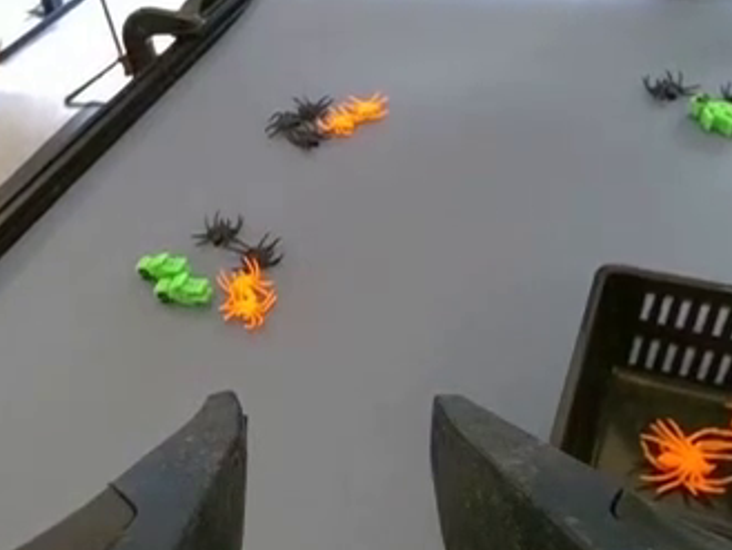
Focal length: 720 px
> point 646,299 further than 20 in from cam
No
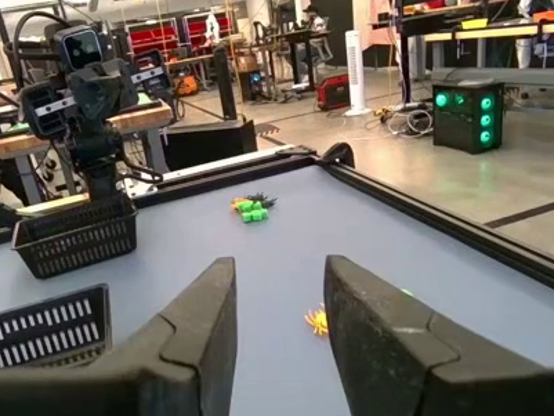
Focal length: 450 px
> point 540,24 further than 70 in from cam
Yes
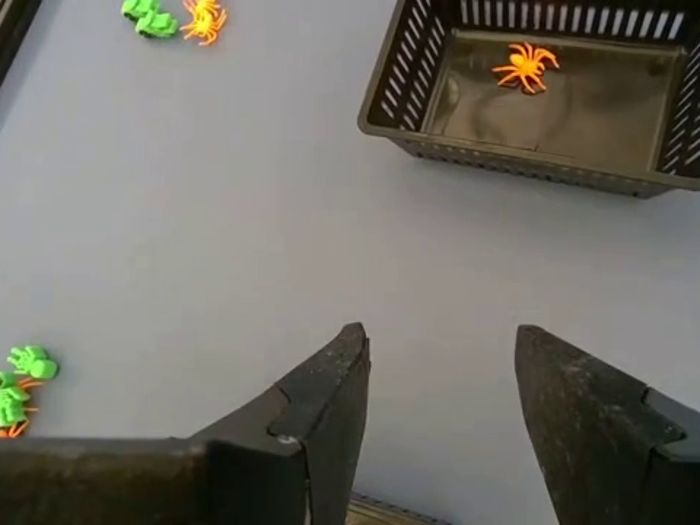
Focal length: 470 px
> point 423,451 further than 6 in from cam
Yes
